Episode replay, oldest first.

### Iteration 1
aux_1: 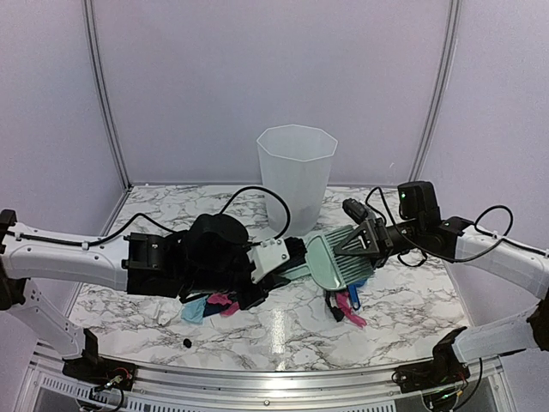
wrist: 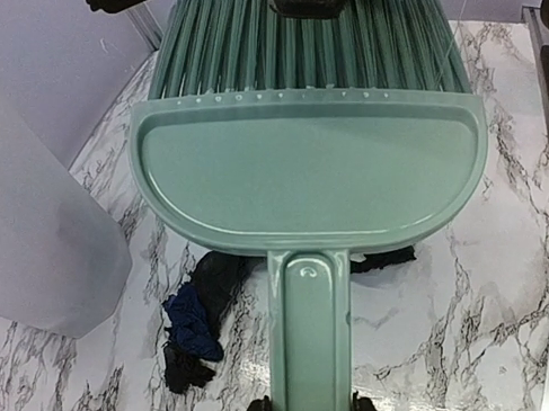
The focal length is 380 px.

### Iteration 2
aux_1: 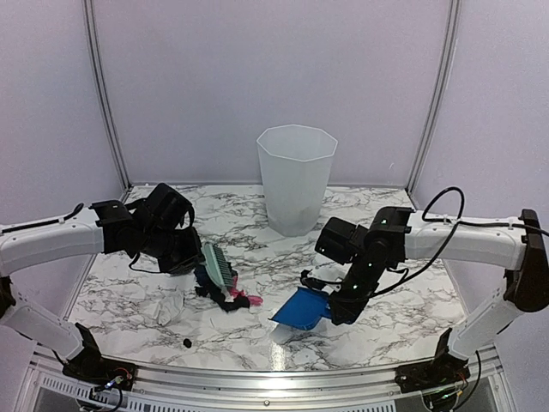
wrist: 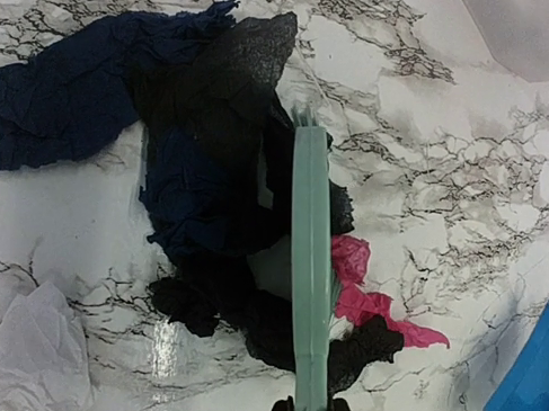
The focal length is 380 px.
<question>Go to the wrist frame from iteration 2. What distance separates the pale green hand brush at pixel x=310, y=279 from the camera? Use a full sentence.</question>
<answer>In camera coordinates, the pale green hand brush at pixel x=310, y=279 has a depth of 9.2 cm.</answer>
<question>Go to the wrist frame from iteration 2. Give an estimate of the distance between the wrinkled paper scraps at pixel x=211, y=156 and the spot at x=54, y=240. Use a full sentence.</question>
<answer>Going straight from the wrinkled paper scraps at pixel x=211, y=156 to the spot at x=54, y=240 covers 8.7 cm.</answer>
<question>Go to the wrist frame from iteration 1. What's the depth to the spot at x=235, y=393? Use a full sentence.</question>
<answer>The distance between the lens and the spot at x=235, y=393 is 30.0 cm.</answer>
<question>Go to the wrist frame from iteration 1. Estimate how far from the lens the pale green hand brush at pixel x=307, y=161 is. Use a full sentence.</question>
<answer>From where the picture was taken, the pale green hand brush at pixel x=307, y=161 is about 11.2 cm away.</answer>
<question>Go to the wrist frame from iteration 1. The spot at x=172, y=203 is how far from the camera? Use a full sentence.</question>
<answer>In camera coordinates, the spot at x=172, y=203 has a depth of 11.2 cm.</answer>
